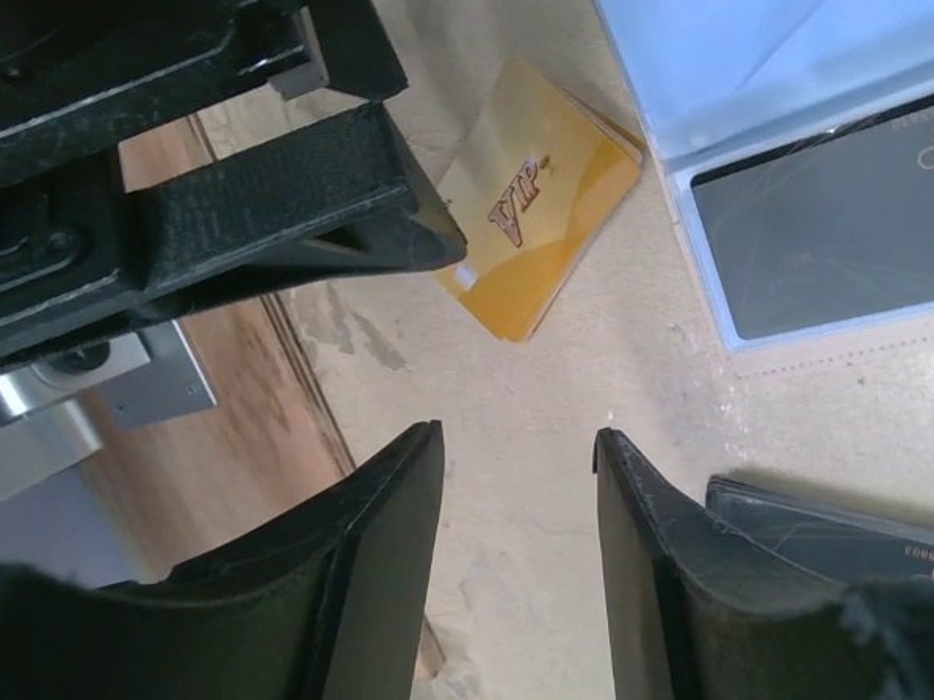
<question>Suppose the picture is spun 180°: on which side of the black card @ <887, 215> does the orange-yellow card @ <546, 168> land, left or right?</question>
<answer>right</answer>
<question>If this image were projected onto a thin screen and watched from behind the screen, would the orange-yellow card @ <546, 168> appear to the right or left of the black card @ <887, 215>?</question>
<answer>right</answer>
